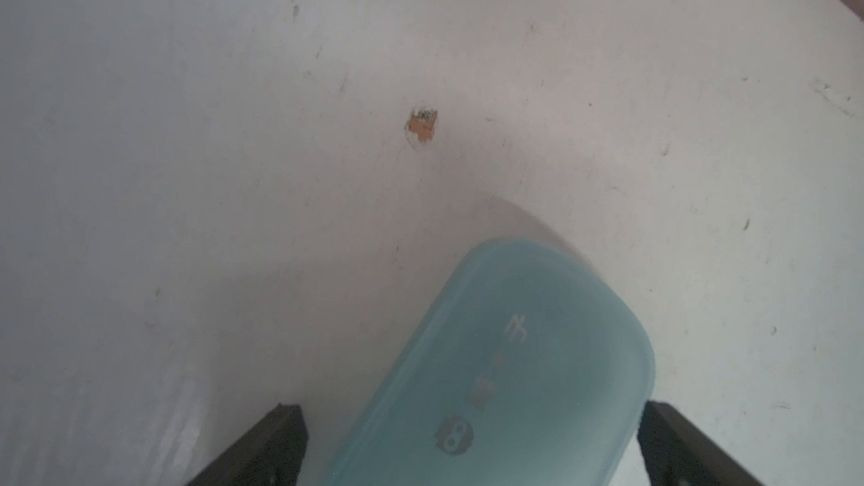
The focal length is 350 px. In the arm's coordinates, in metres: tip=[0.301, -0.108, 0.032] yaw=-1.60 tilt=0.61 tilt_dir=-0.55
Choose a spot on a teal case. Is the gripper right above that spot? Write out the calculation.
Teal case: at (503, 413)
Where the gripper would land: (441, 392)
Error right in the image ≈ 0.020 m
Error up in the image ≈ -0.008 m
Image right, in the arm's axes = (cos(yaw), sin(yaw)) = (cos(-1.60), sin(-1.60)) = (-0.029, -1.000)
Image up, in the arm's axes = (-sin(yaw), cos(yaw)) = (1.000, -0.029)
Move = error right · image right + error up · image up = 0.020 · (-0.029, -1.000) + (-0.008) · (1.000, -0.029) = (-0.009, -0.020) m
New position = tip + move = (0.301, -0.108) + (-0.009, -0.020) = (0.292, -0.128) m
Distance to move = √((-0.009)² + (-0.020)²) = 0.022 m
Lined up (within 0.02 m)? 0.022 ≥ 0.02, so no
